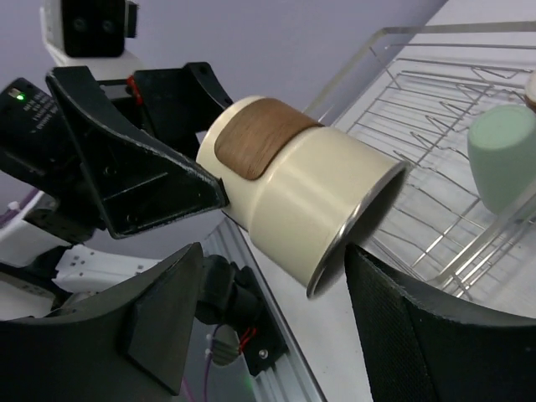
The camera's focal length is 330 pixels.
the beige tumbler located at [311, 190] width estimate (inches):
2.3
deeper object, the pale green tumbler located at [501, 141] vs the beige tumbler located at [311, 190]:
pale green tumbler
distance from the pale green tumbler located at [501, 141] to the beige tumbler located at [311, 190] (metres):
0.244
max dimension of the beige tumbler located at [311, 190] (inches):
3.8
